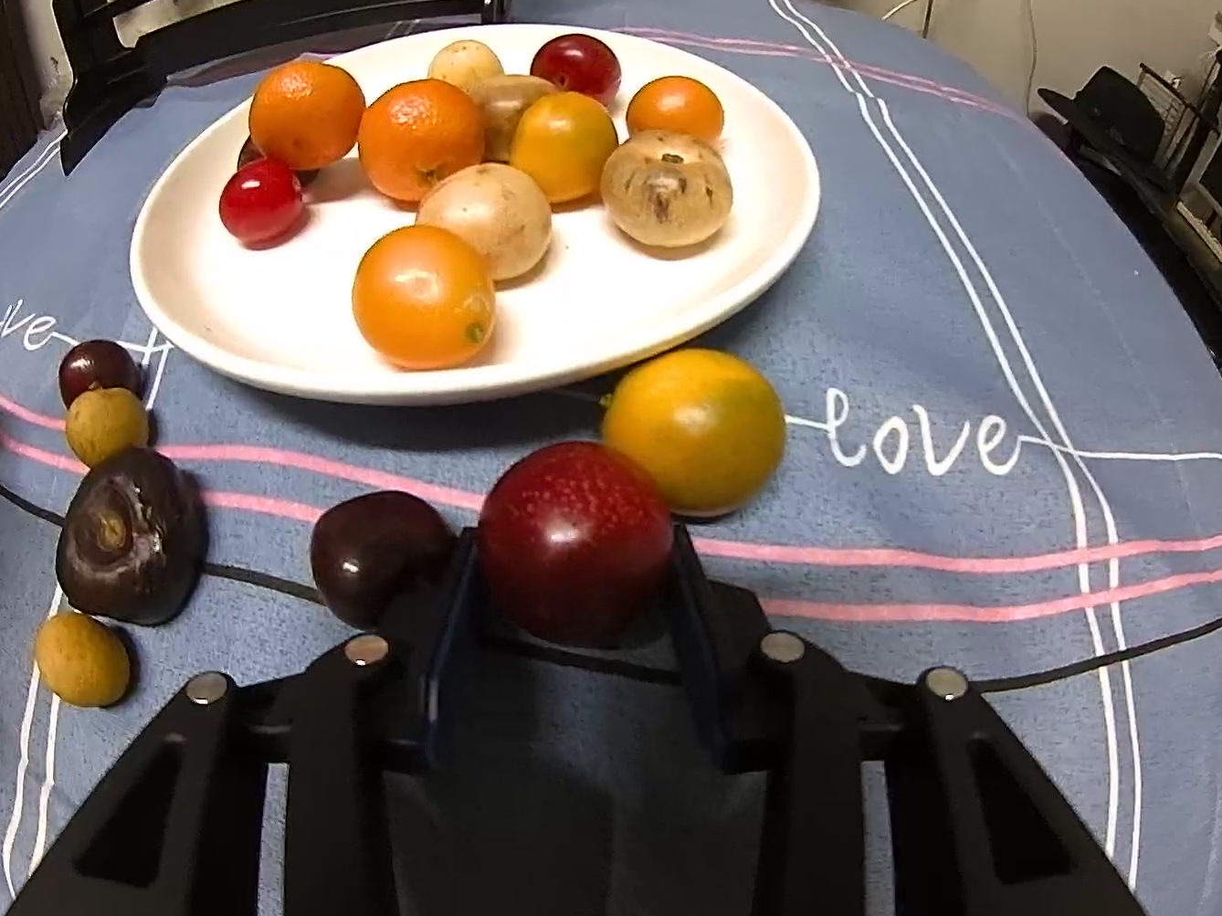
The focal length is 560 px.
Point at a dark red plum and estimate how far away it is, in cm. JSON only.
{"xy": [576, 541], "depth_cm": 9.6}
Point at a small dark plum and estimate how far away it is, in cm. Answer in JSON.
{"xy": [97, 371], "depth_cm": 13.1}
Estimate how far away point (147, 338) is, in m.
0.161
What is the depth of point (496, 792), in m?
0.093
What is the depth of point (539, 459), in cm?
10.8
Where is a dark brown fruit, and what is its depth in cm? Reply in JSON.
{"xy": [129, 533], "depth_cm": 10.1}
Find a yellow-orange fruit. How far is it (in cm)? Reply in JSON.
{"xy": [695, 428], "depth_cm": 11.3}
